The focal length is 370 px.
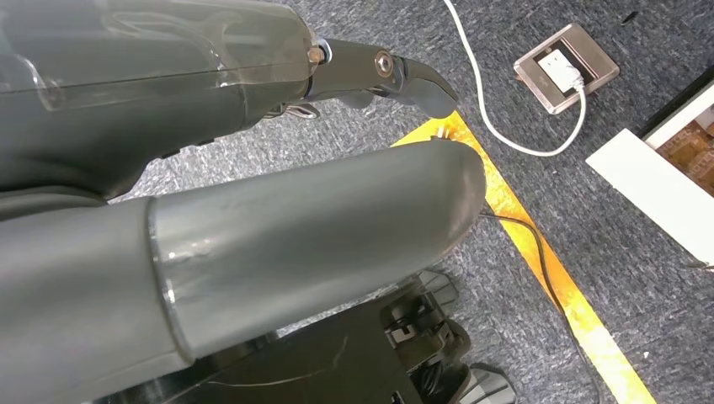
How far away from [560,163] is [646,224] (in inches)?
5.15

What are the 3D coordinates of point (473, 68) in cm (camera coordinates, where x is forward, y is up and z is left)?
(58.7, 22.0, -18.8)

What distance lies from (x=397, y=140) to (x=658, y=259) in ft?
1.288

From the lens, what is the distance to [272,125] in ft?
2.277

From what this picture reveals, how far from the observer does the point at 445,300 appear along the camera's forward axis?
554mm

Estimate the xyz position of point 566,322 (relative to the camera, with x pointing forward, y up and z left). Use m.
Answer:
(0.488, -0.159, -0.282)

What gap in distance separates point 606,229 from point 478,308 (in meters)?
0.204

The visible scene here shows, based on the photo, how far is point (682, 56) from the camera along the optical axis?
1.609 feet

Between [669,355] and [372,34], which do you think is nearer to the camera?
[669,355]

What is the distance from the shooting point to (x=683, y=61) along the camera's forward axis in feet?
1.604

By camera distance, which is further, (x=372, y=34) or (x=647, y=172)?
(x=372, y=34)

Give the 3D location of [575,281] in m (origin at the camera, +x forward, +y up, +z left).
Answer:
(0.495, -0.105, -0.298)

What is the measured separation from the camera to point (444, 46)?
60.7cm

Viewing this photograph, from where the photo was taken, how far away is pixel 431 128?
59.2 centimetres

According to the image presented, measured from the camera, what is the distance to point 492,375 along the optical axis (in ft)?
1.690

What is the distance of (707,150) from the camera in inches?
17.73

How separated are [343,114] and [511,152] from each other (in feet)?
0.941

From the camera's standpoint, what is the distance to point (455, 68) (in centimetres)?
59.6

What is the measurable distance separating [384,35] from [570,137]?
1.161 feet

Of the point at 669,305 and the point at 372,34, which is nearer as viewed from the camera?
the point at 669,305

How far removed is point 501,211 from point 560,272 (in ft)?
0.374
